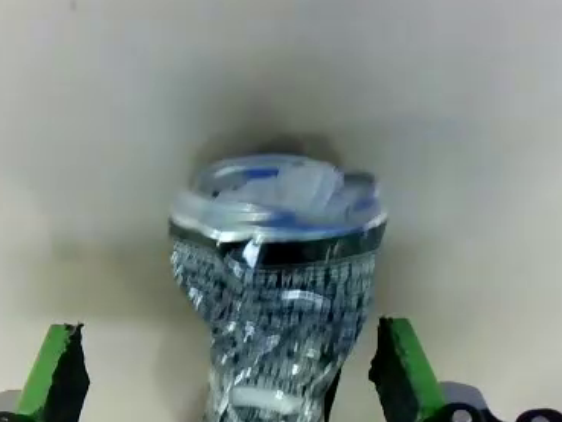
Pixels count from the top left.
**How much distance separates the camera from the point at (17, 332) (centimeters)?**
That's 17.5 cm.

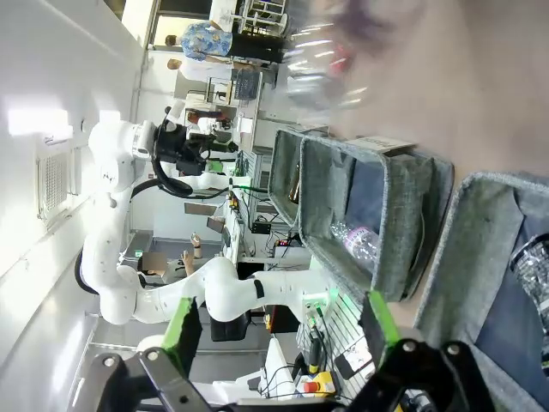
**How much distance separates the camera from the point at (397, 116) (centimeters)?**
That's 48.5 cm.

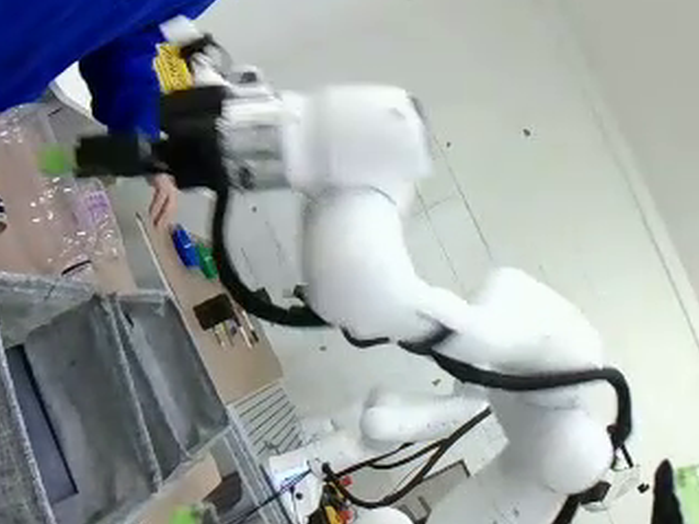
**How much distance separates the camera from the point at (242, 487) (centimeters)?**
That's 210.7 cm.

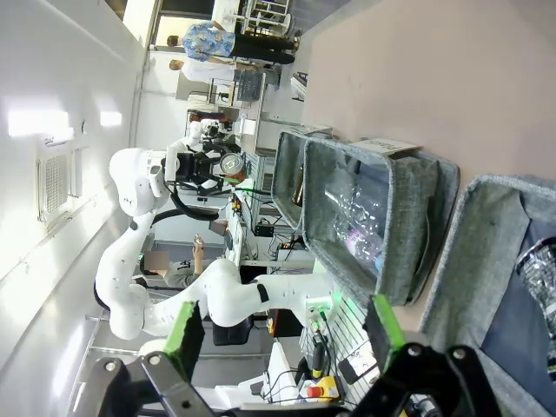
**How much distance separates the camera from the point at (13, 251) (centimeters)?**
That's 176.9 cm.

